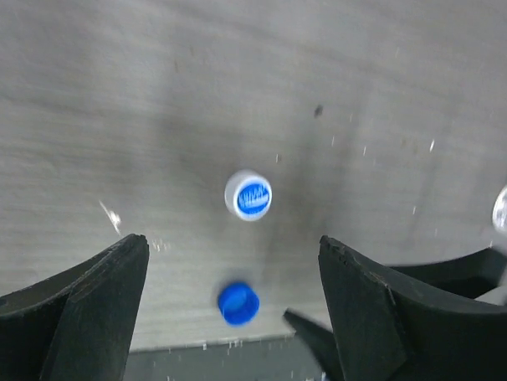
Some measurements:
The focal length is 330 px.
Tell me how far the end effector's fingertips are from the white-and-blue cap at [248, 195]. I need it in centimetres. Digits only.
Answer: 7.4
Please estimate how far the blue cap at [238, 302] lies ahead of the gripper tips along its pointing axis. I need it in centimetres. Digits only.
Answer: 2.2
How far does the blue cap at [238, 302] sit to either side of the jaws? I need it in centimetres.
Answer: right by 0.2
